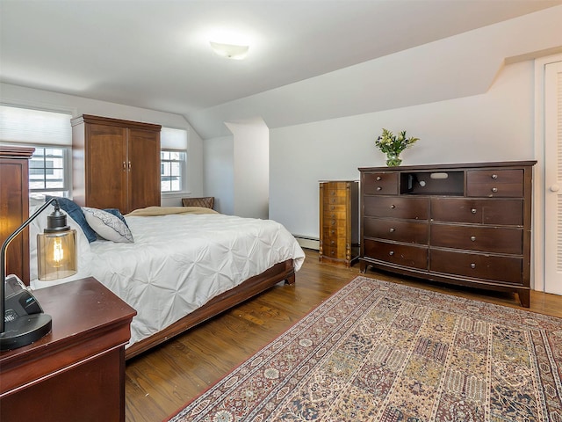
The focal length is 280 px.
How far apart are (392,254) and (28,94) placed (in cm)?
523

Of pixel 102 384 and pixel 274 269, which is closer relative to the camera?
pixel 102 384

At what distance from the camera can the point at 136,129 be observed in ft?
14.4

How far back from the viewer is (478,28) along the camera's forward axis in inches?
102

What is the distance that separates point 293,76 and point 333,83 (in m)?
0.53

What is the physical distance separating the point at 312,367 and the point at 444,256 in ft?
6.36

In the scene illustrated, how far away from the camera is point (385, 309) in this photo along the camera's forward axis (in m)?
2.47

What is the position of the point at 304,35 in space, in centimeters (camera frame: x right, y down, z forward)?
(21, -161, 261)

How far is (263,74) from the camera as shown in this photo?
3.58 meters

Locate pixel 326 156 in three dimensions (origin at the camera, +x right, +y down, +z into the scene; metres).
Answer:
(0.72, -0.86, 4.54)

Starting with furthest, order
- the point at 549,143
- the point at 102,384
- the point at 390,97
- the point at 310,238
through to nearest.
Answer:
the point at 310,238 > the point at 390,97 > the point at 549,143 > the point at 102,384

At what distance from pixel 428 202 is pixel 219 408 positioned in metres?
2.63

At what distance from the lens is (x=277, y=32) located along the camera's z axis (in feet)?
8.40

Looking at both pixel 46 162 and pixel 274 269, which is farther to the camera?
pixel 46 162

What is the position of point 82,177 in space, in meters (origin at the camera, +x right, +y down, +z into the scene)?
(-2.81, -0.48, 4.03)

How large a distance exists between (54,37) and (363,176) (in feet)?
11.1

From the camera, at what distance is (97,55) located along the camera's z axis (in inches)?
119

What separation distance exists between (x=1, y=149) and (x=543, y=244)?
406 cm

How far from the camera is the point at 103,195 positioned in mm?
4082

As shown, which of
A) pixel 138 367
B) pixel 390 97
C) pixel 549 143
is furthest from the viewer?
pixel 390 97

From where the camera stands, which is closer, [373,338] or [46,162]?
[373,338]

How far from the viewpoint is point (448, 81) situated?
3152 millimetres

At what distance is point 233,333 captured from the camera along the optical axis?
84.0 inches
